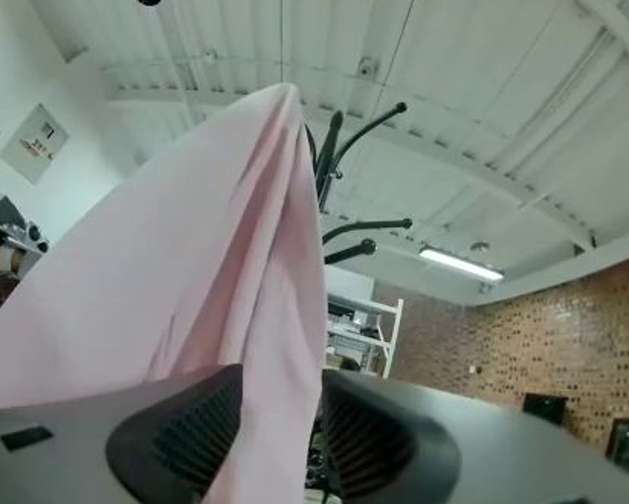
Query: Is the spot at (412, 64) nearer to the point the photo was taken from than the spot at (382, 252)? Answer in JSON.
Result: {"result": true}
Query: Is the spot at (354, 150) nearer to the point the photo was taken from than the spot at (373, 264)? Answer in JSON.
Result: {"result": true}
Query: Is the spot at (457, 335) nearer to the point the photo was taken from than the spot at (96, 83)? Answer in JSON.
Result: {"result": false}
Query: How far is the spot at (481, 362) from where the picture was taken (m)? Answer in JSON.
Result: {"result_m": 2.77}
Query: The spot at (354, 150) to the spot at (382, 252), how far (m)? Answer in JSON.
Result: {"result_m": 1.76}
